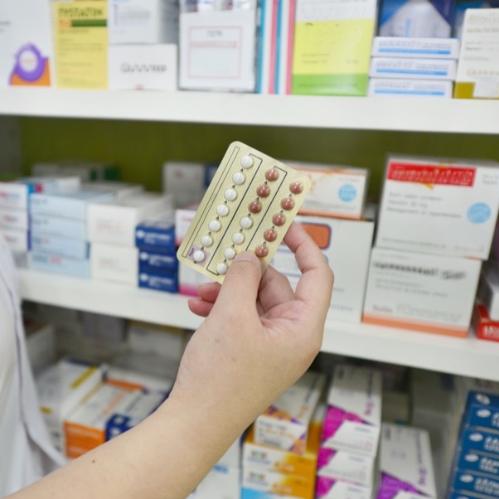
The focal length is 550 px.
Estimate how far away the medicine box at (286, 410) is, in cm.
90.8
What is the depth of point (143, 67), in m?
0.846
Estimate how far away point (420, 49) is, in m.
0.720
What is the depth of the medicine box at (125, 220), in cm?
95.4
